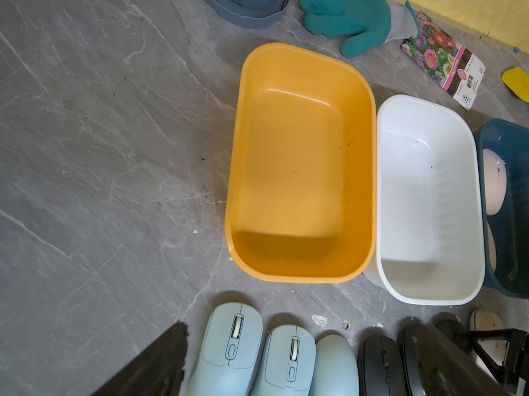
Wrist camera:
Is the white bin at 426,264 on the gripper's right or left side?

The answer is right.

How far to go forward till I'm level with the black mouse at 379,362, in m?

Estimated 0.109 metres.

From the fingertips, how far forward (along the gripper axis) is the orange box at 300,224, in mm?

Approximately 198 millimetres.

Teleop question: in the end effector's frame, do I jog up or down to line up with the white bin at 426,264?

The gripper should go down.

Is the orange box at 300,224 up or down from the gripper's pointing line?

Shift down.

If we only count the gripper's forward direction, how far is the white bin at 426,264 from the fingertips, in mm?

214 millimetres ahead.

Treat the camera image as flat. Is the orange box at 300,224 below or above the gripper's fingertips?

In the camera image, the orange box at 300,224 is above the gripper's fingertips.

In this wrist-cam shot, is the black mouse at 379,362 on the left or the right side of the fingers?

Should be right.

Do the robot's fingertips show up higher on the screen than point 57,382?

Yes.

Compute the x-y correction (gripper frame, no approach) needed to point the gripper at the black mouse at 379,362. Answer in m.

It's 0.097 metres right and 0.197 metres down.

